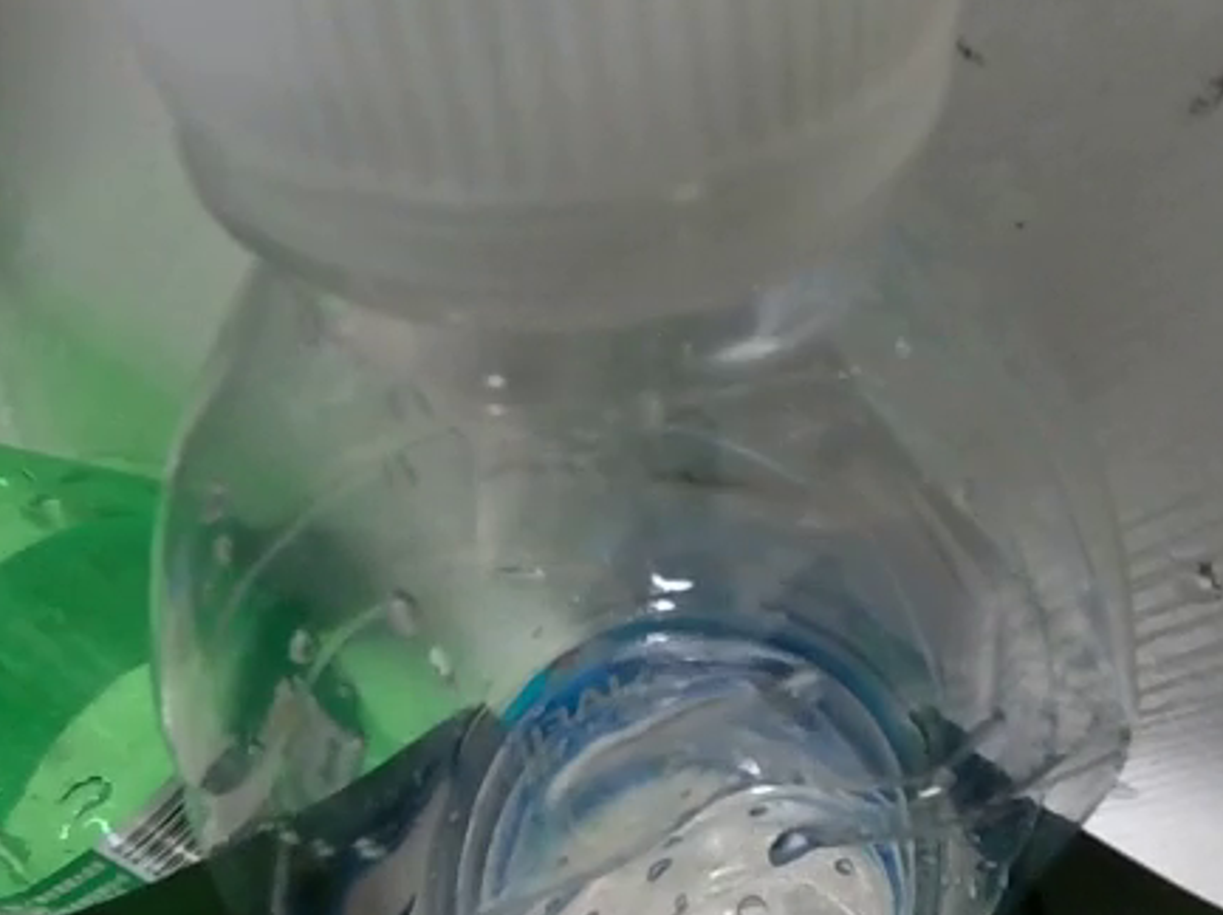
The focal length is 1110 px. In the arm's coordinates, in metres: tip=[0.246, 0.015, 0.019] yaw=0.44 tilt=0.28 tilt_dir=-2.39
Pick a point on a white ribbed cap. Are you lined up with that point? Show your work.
White ribbed cap: pixel (512, 111)
Where the gripper would land: (725, 658)
Error right in the picture ≈ -0.013 m
Error up in the picture ≈ 0.085 m
Picture right, in the arm's axes = (cos(yaw), sin(yaw)) = (cos(0.44), sin(0.44)) = (0.905, 0.426)
Picture up, in the arm's axes = (-sin(yaw), cos(yaw)) = (-0.426, 0.905)
Move = error right × picture right + error up × picture up = -0.013 × (0.905, 0.426) + 0.085 × (-0.426, 0.905) = (-0.048, 0.071) m
Target = tip + move = (0.246, 0.015) + (-0.048, 0.071) = (0.198, 0.086) m
Length of the move = √((-0.048)² + 0.071²) = 0.086 m
Lined up (within 0.02 m)? 0.086 ≥ 0.02, so no
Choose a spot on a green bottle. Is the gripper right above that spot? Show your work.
Green bottle: pixel (9, 794)
Where the gripper would land: (725, 658)
Error right in the picture ≈ -0.072 m
Error up in the picture ≈ 0.014 m, ignoring height (the point only appears below the landing spot because of the viewpoint)
Picture right, in the arm's axes = (cos(yaw), sin(yaw)) = (cos(0.44), sin(0.44)) = (0.905, 0.426)
Picture up, in the arm's axes = (-sin(yaw), cos(yaw)) = (-0.426, 0.905)
Move = error right × picture right + error up × picture up = -0.072 × (0.905, 0.426) + 0.014 × (-0.426, 0.905) = (-0.071, -0.018) m
Target = tip + move = (0.246, 0.015) + (-0.071, -0.018) = (0.175, -0.003) m
Length of the move = √((-0.071)² + (-0.018)²) = 0.073 m
Lined up (within 0.02 m)? 0.073 ≥ 0.02, so no
